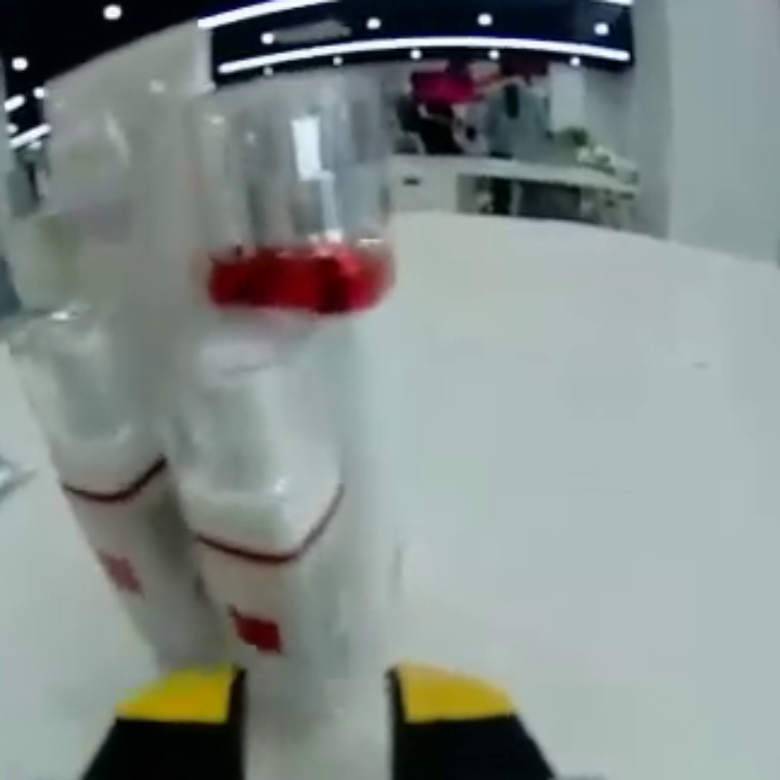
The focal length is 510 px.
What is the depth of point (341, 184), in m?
0.10
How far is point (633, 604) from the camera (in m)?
0.16
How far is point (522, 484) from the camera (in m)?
0.23
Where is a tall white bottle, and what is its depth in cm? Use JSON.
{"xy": [262, 493], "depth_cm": 9.2}
